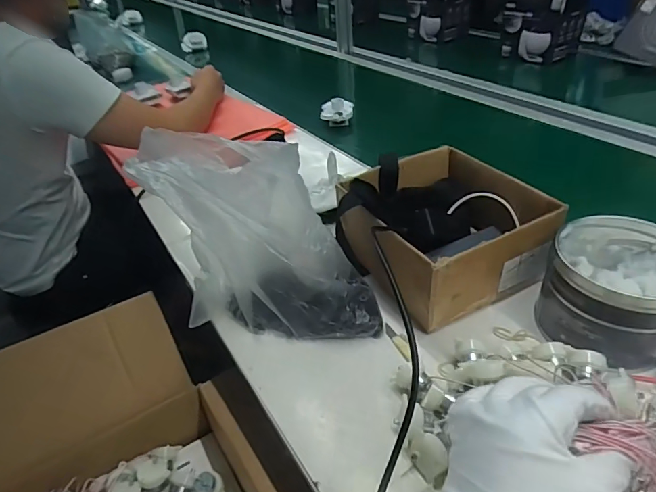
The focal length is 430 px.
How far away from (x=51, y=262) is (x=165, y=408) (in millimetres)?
511

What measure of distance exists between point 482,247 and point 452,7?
1.24 metres

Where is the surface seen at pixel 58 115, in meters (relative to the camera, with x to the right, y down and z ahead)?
(-0.451, -0.219, 0.727)

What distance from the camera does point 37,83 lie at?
690 mm

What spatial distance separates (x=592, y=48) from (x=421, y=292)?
1.21 m

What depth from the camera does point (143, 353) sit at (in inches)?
21.11

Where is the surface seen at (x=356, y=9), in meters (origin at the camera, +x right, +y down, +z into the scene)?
(0.112, -0.944, 1.735)

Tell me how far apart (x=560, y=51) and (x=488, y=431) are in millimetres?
1209

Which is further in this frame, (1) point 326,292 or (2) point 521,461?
(1) point 326,292

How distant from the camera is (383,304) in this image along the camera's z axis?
515 mm

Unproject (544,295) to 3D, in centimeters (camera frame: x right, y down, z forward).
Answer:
(23.7, 5.5, 47.6)

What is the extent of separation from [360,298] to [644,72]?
125.7 centimetres

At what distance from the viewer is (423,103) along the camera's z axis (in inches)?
58.92

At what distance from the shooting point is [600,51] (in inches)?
48.84

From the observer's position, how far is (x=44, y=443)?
19.09 inches

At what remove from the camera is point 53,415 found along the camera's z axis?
0.49 meters

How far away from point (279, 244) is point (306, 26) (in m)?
1.90

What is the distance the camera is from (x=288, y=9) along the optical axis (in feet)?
6.69

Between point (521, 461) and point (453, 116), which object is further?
point (453, 116)

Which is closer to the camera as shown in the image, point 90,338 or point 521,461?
point 521,461

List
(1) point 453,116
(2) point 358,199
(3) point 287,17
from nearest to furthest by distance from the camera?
(2) point 358,199 < (1) point 453,116 < (3) point 287,17

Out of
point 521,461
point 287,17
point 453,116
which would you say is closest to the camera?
point 521,461

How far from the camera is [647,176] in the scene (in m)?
1.35
